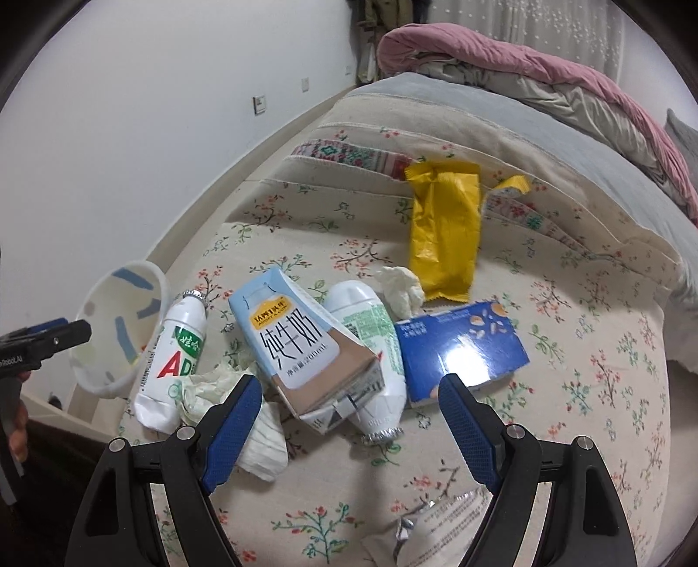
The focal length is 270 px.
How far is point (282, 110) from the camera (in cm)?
101.8
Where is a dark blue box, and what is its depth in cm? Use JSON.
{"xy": [462, 348], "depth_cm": 16.8}
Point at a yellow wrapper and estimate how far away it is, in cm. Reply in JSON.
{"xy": [444, 236], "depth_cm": 20.3}
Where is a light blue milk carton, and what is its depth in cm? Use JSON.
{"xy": [300, 331], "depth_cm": 14.6}
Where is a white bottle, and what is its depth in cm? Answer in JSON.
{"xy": [175, 352], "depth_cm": 16.1}
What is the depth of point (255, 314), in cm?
16.4
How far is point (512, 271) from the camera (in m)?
0.23
